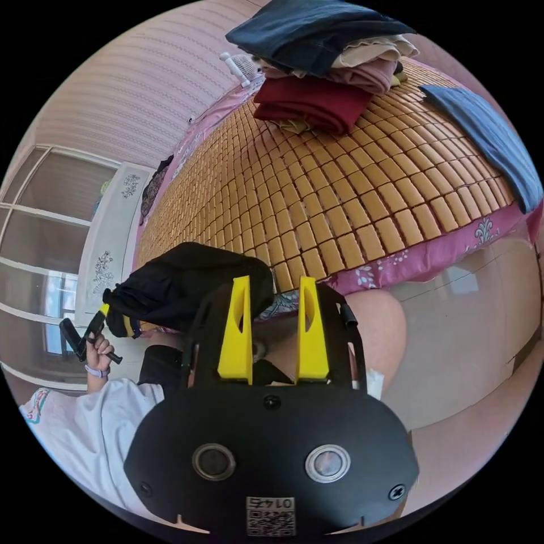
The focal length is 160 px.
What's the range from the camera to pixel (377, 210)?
7.0 inches

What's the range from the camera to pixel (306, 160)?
10.1 inches

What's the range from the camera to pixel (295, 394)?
1.8 inches

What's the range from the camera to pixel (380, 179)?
6.9 inches

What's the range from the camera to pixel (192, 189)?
23.2 inches

